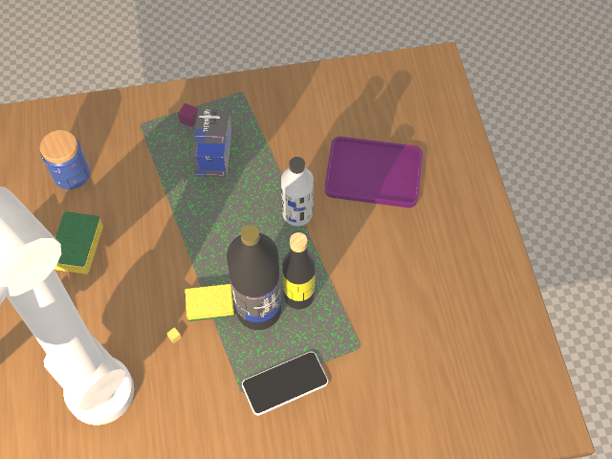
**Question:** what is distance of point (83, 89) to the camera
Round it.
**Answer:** 2.9m

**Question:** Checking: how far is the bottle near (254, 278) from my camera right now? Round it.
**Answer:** 1.4m

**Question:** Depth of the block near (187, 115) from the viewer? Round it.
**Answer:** 1.8m

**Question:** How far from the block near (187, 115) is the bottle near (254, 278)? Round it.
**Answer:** 0.5m

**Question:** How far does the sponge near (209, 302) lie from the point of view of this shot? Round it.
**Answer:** 1.6m

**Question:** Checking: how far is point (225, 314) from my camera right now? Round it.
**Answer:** 1.6m

